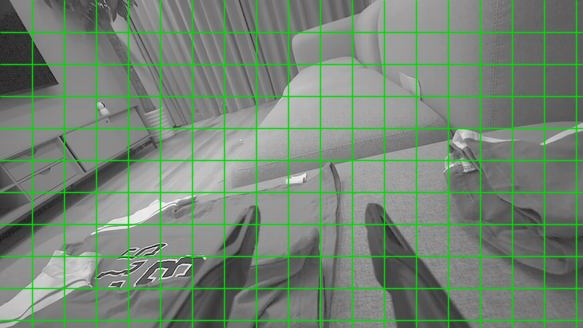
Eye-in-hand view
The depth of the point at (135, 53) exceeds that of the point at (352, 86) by 2.7 m.
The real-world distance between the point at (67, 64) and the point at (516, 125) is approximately 3.6 m.
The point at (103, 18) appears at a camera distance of 3.0 m.
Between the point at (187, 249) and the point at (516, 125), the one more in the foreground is the point at (187, 249).
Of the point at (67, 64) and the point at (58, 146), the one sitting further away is the point at (67, 64).
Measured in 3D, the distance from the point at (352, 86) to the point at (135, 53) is 3.8 m.
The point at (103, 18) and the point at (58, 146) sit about 1.7 m from each other.
